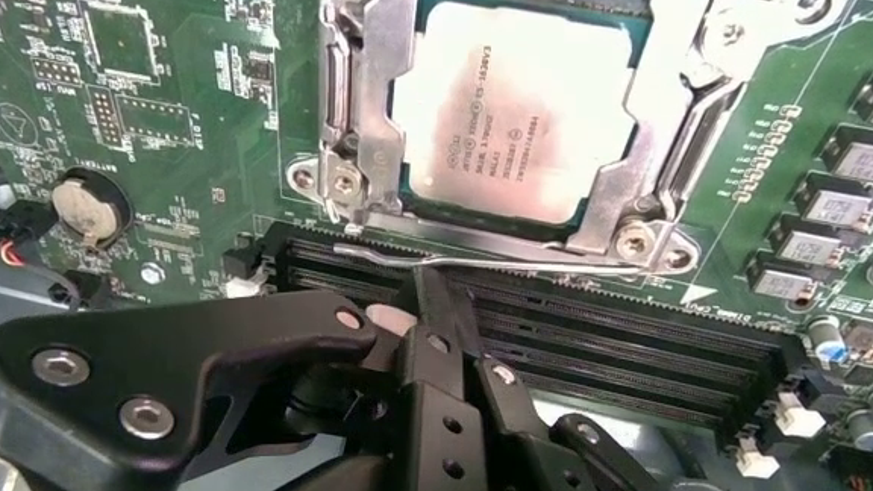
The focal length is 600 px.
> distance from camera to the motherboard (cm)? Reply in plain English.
Looks like 15.8cm.
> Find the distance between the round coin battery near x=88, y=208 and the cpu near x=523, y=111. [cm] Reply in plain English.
12.7cm or so.
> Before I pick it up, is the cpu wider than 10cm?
No
